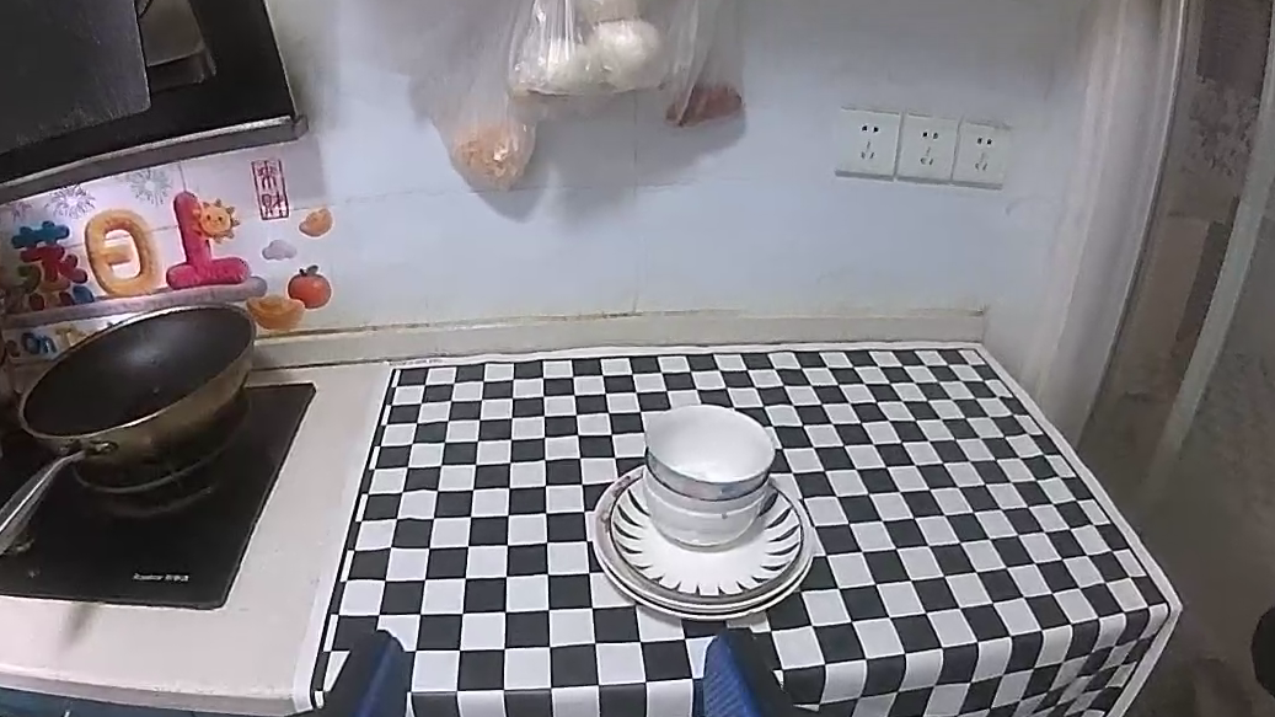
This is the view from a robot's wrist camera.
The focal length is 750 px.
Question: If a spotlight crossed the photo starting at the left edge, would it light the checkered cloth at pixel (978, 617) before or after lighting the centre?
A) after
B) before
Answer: A

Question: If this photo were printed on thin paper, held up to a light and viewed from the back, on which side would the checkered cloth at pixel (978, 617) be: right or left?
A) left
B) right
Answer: A

